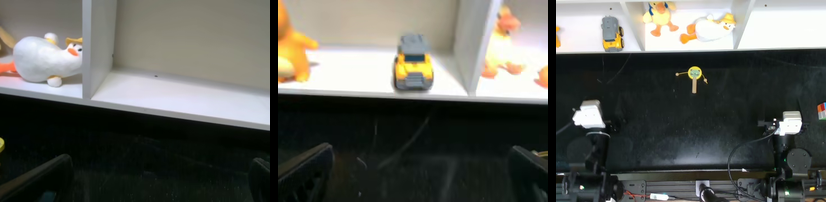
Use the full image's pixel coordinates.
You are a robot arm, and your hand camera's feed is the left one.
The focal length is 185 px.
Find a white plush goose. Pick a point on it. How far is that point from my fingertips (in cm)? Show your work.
Where the fingertips would meet: pixel (161, 159), depth: about 9.9 cm
White plush goose: pixel (49, 56), depth: about 30.5 cm
Forward = object depth - fingertip depth = 30.5 - 9.9 = 20.6 cm
Right of the fingertips: about -18.7 cm
Down from the fingertips: about -10.8 cm
Distance = sqrt(forward^2 + right^2 + down^2) = sqrt(20.6^2 + (-18.7)^2 + (-10.8)^2) = 29.8 cm
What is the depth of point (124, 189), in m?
0.269
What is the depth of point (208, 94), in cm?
42.1
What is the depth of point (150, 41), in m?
0.461
